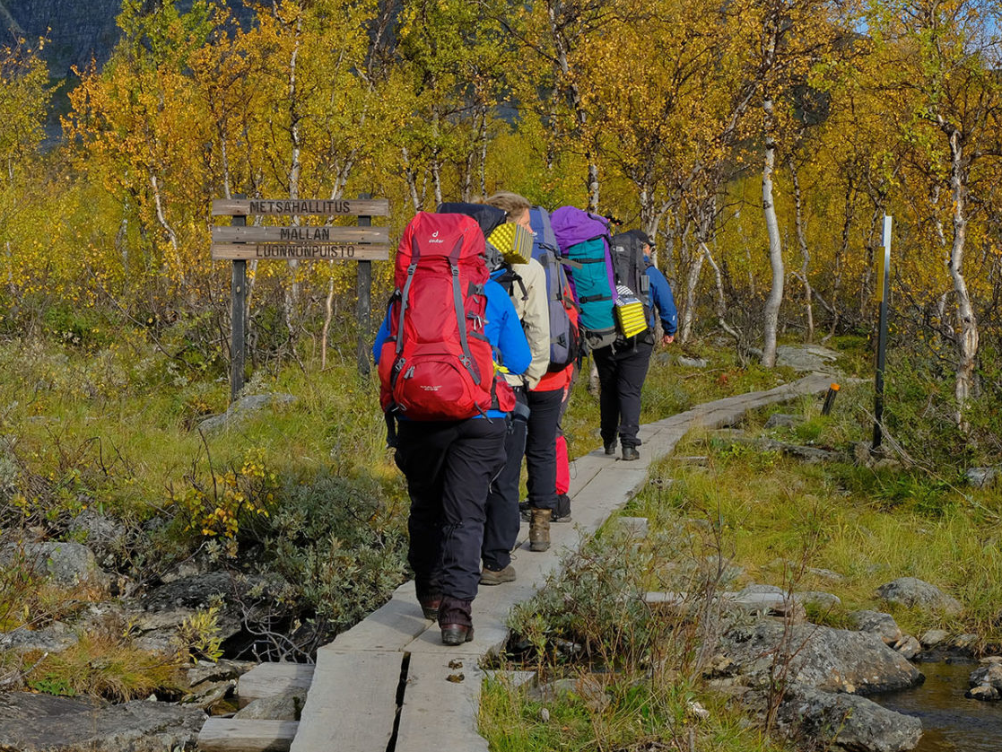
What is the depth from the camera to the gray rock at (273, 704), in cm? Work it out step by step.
Edges: (238, 710), (301, 709)
Physical span parallel to the image plane ≈ 31.3 cm
Span in pixels = √((301 − 238)² + (710 − 709)²) = 63 px
Focal length ≈ 1000 px
Depth = focal length × physical span ÷ span in pixels = 1000 × 31.3 ÷ 63 = 496.8 cm
